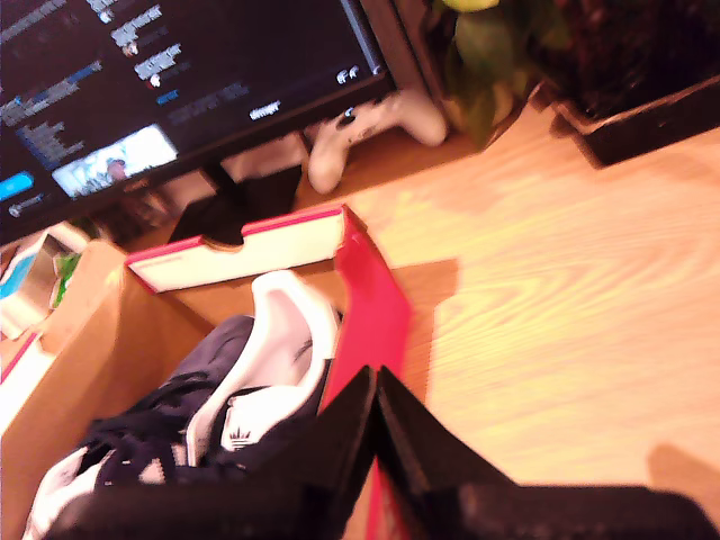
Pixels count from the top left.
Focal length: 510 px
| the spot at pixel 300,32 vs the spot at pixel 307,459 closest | spot at pixel 307,459 |
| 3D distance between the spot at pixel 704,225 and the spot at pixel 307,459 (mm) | 343 |
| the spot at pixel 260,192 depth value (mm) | 640 |
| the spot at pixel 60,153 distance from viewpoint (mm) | 503 |
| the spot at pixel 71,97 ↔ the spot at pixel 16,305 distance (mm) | 335 |
